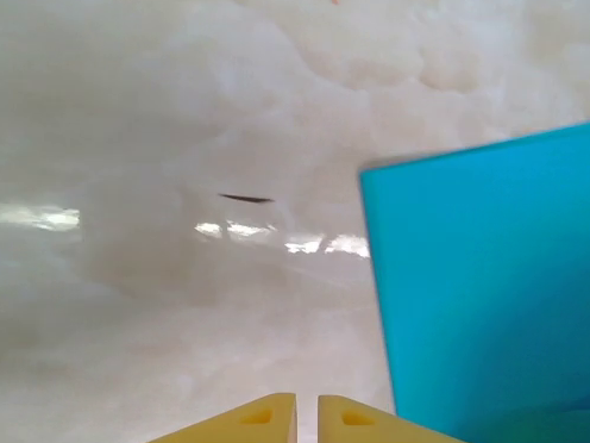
[request] Depth of the table at (x=110, y=135) from the viewer? (Unit: centimetres)
[reply] approximately 11.0 centimeters
[request] Could you estimate how far pixel (x=265, y=170) is from the camera? (Unit: centimetres)
[reply] approximately 12.2 centimeters
[request] What depth would a depth sensor at the camera report for the cyan-blue sheet at (x=497, y=289)? (Unit: centimetres)
[reply] approximately 14.8 centimeters
[request] How far away does pixel (x=390, y=316) sit from the point where this was shot? (Unit: centimetres)
[reply] approximately 13.6 centimeters
[request] Looking at this photo, what's the depth of pixel (x=529, y=264)? (Unit: centimetres)
[reply] approximately 15.2 centimeters
[request] What depth does the camera see pixel (x=334, y=63) at? (Unit: centimetres)
[reply] approximately 12.6 centimeters
[request] I want to know how far pixel (x=363, y=207) is from the camera. (Unit: centimetres)
[reply] approximately 13.1 centimeters
[request] depth of pixel (x=282, y=210)
(Unit: centimetres)
[reply] approximately 12.4 centimeters
